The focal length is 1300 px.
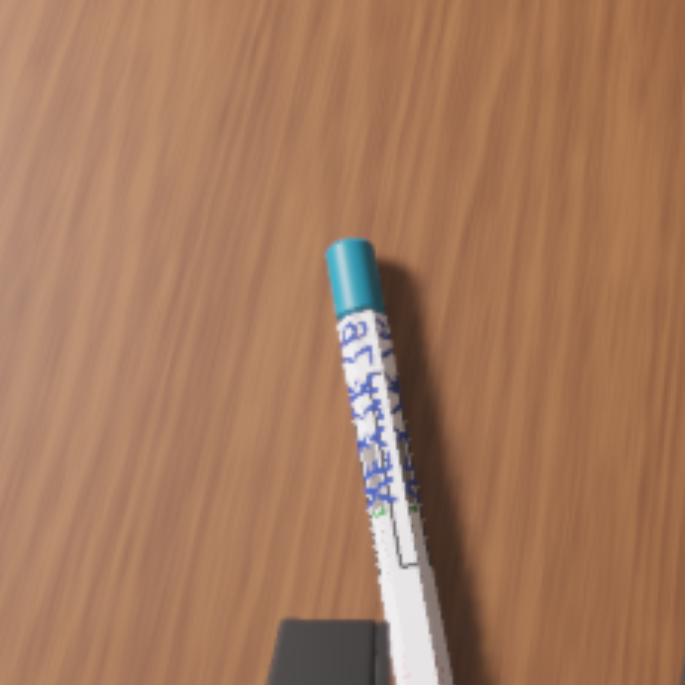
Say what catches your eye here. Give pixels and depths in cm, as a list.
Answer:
- pencil (421, 653): 20.6 cm

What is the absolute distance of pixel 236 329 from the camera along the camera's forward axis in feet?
0.767

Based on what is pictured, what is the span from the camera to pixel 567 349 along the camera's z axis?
0.226m

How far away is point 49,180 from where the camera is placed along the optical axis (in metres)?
0.247

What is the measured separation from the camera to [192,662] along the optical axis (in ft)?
0.716
